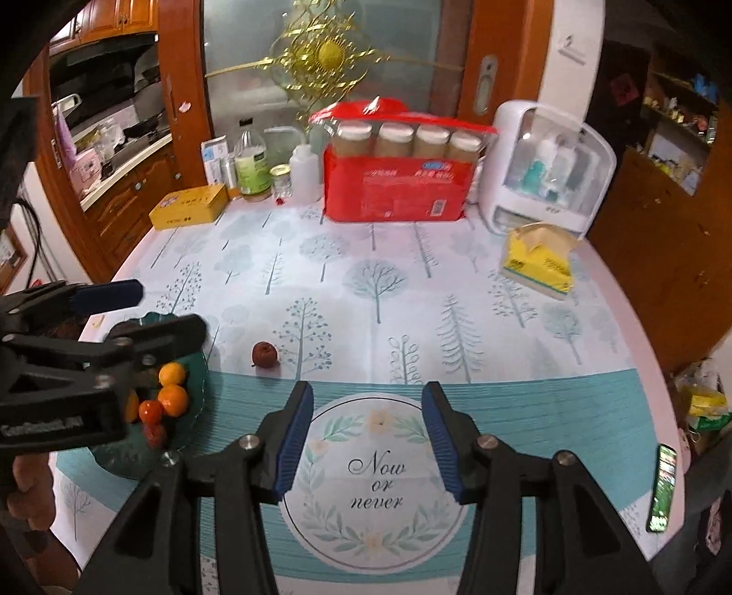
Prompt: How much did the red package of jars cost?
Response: I can't tell from the photo.

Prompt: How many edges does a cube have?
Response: A cube has twelve edges.

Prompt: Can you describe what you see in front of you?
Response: I see a table with a tree-patterned cloth, holding a dark green dish of fruit, a red package of jars, some bottles and yellow boxes, with my gripper's jaws in the foreground and a kitchen behind.

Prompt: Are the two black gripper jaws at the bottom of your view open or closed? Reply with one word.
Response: Open

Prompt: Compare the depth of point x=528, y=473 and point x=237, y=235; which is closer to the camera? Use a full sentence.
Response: In the comparison between point x=528, y=473 and point x=237, y=235, the closer to the camera is point x=528, y=473.

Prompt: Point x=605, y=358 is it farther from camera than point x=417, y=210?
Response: No

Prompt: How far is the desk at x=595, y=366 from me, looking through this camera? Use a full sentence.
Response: The photo places the desk at x=595, y=366 at a depth of 0.332m.

